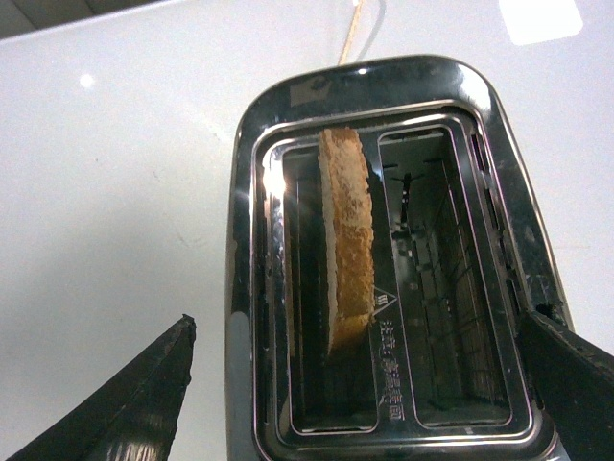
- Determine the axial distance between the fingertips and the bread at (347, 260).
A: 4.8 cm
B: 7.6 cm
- A
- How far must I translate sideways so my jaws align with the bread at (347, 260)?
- right 0.7 cm
